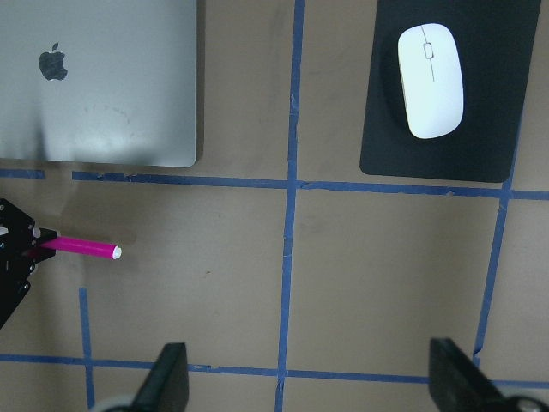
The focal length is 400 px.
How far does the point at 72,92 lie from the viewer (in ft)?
1.40

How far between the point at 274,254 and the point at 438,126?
0.739 ft

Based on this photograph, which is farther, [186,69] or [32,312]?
[32,312]

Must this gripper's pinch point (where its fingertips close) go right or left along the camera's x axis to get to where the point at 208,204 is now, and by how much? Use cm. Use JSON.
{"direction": "left", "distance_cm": 8.9}

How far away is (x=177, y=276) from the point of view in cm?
47.7

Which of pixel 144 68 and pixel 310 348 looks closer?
pixel 144 68

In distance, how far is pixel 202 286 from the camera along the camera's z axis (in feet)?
1.57

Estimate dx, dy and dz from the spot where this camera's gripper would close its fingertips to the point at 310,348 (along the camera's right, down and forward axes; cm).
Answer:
(3.1, 11.9, 33.2)

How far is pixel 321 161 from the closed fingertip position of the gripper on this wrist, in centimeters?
30.3

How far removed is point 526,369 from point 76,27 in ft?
2.13

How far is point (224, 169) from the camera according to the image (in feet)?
1.47

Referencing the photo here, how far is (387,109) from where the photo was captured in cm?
42.7

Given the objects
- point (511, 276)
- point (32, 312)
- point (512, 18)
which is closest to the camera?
point (512, 18)

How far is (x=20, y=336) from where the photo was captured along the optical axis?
0.50m

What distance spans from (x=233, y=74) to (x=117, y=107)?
13.0 centimetres

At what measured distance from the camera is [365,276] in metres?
0.47

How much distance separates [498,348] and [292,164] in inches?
13.29

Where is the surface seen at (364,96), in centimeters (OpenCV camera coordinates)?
(9.3, -11.6, 42.5)

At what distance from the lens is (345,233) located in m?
0.46

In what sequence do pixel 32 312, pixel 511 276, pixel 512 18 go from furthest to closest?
pixel 32 312, pixel 511 276, pixel 512 18

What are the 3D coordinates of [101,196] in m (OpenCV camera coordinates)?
(-0.201, -0.010, 0.458)

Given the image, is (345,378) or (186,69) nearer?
(186,69)

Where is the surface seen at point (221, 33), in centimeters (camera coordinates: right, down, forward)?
(-5.7, -18.0, 41.5)

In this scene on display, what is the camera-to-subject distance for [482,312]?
47.4cm

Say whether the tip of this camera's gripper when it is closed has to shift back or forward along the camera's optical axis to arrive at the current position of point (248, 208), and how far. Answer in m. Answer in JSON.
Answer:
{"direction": "forward", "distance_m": 0.295}

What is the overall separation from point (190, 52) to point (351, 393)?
446mm

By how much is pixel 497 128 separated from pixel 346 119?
16.2 cm
